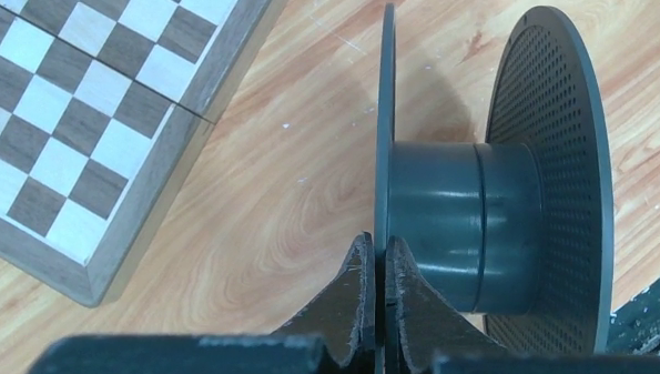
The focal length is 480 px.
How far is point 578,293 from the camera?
0.145 metres

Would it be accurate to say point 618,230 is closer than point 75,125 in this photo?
Yes

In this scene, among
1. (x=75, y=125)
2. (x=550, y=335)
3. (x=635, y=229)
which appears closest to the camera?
(x=550, y=335)

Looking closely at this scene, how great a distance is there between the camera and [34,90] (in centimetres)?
34.0

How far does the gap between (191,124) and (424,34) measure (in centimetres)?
16.9

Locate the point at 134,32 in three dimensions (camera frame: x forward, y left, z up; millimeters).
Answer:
(333, 127, 102)

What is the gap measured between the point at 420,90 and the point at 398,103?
18 mm

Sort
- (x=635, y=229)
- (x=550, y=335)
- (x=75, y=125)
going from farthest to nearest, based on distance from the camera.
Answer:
(x=75, y=125), (x=635, y=229), (x=550, y=335)

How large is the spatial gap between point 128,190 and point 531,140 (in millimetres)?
253

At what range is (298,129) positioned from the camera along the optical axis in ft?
1.112

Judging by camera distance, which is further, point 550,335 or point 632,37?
point 632,37

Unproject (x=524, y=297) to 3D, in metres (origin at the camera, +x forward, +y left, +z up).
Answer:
(0.184, -0.078, -0.044)

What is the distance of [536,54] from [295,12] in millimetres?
204

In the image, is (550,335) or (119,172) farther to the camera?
(119,172)

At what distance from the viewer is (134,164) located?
327mm

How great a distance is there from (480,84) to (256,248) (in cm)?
19.1

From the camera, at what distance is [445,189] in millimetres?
187

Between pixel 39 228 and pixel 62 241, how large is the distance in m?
0.018

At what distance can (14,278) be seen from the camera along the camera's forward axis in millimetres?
361

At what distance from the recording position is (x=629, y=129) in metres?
0.307

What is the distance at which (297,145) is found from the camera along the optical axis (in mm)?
338

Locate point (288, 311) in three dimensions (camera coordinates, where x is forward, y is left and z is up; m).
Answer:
(0.332, 0.027, -0.085)

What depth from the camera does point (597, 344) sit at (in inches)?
5.21
